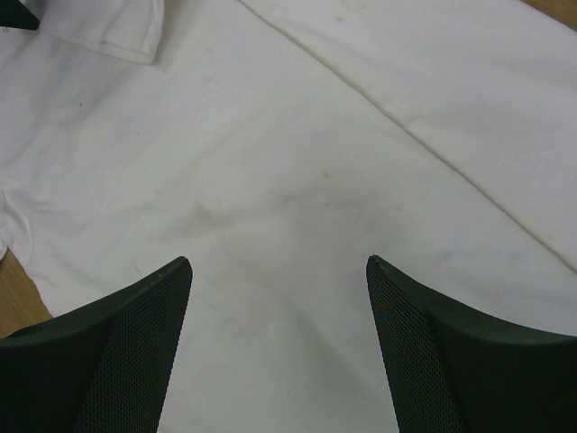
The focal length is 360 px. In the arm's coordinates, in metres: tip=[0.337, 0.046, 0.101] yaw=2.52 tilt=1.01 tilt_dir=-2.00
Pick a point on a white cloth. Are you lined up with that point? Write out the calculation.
White cloth: pixel (227, 155)
Going straight down, the gripper lands at: (320, 261)
Gap right in the image: about -0.066 m
Gap up in the image: about 0.076 m
Image right, in the arm's axes = (cos(yaw), sin(yaw)) = (cos(2.52), sin(2.52)) = (-0.813, 0.582)
Image up, in the arm's axes = (-sin(yaw), cos(yaw)) = (-0.582, -0.813)
Move = gap right * image right + gap up * image up = -0.066 * (-0.813, 0.582) + 0.076 * (-0.582, -0.813) = (0.009, -0.100) m
New position = tip + move = (0.337, 0.046) + (0.009, -0.100) = (0.346, -0.054) m
Length of the move = sqrt(0.009^2 + (-0.100)^2) = 0.100 m
Lined up (within 0.02 m)? 0.100 >= 0.02, so no
